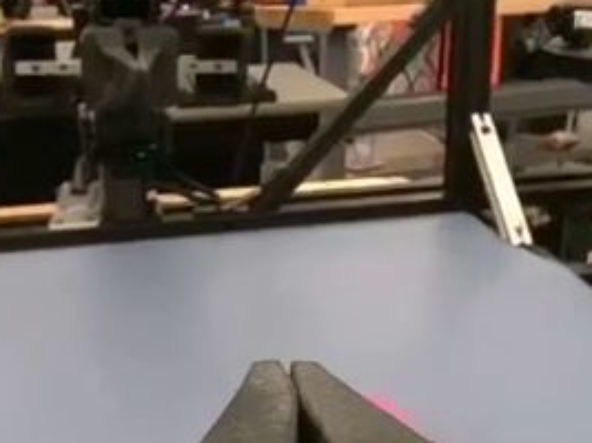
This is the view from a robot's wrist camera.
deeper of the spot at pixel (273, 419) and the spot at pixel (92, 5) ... the spot at pixel (92, 5)
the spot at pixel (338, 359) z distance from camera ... 19.8 inches
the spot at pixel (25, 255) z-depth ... 28.7 inches
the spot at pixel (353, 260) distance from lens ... 27.2 inches
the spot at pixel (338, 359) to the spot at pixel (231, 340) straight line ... 3.4 inches
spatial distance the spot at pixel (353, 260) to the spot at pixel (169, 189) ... 8.9 inches
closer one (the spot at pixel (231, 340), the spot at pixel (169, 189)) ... the spot at pixel (231, 340)
